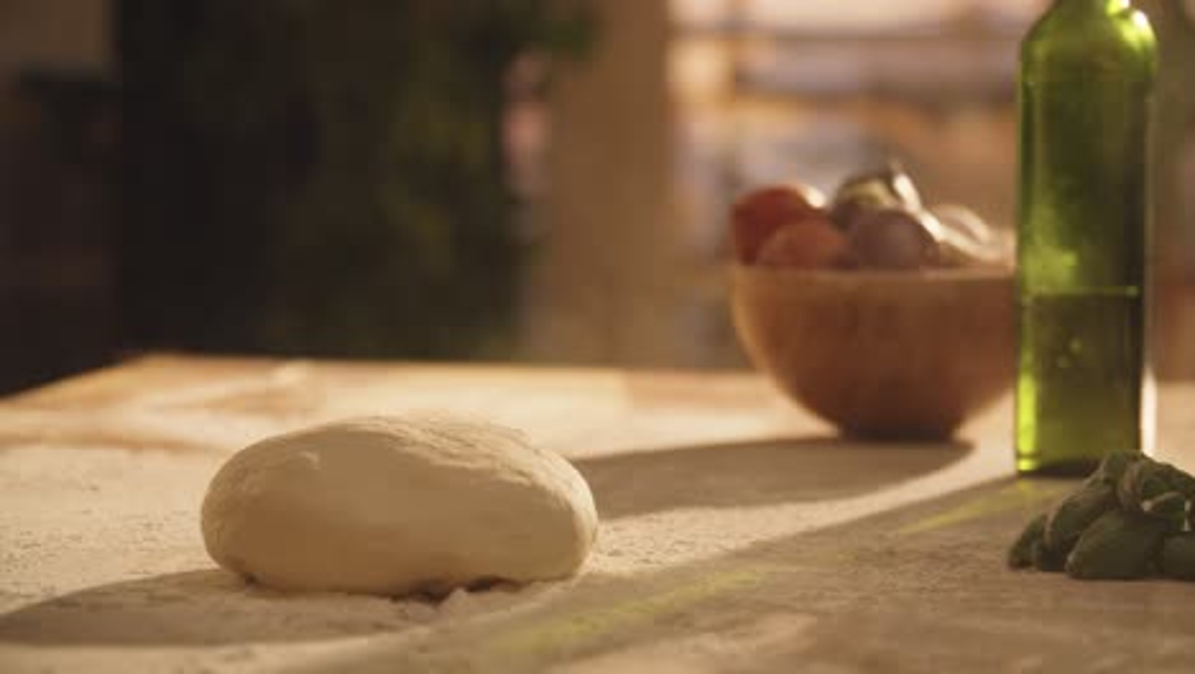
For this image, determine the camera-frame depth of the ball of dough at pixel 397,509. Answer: Roughly 151.0 centimetres.
